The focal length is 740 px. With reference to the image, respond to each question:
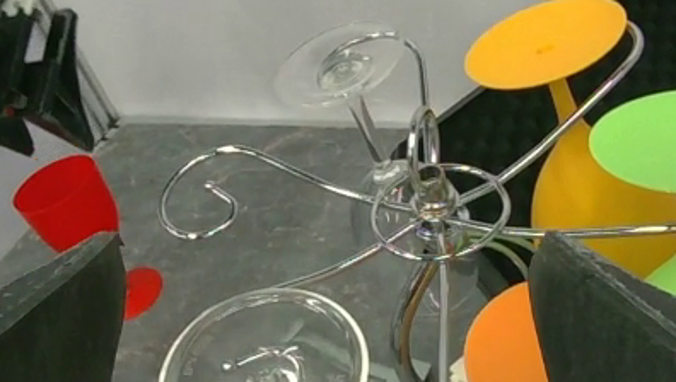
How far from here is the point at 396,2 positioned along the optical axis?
2.661 ft

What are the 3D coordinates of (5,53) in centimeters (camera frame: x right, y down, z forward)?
(-25.3, -10.5, 55.5)

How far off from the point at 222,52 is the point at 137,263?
0.991 ft

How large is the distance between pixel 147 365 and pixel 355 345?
53.1 cm

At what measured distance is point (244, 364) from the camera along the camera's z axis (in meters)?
0.254

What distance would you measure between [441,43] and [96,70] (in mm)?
548

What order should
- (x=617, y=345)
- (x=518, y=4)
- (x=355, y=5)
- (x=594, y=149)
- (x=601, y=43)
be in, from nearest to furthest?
(x=617, y=345)
(x=594, y=149)
(x=601, y=43)
(x=518, y=4)
(x=355, y=5)

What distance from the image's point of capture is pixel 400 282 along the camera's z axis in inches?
27.93

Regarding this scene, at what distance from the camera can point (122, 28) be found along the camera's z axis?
3.312ft

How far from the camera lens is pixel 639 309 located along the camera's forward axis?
100mm

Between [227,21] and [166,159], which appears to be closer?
[227,21]

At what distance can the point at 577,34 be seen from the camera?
33.1cm

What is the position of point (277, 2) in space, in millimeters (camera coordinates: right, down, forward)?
(-72, -226, 874)

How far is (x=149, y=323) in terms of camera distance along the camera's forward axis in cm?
76.9

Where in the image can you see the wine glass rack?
[429, 212]

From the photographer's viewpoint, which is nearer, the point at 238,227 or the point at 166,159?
the point at 238,227

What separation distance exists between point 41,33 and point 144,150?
21.5 cm

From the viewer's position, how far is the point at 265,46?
0.931 meters
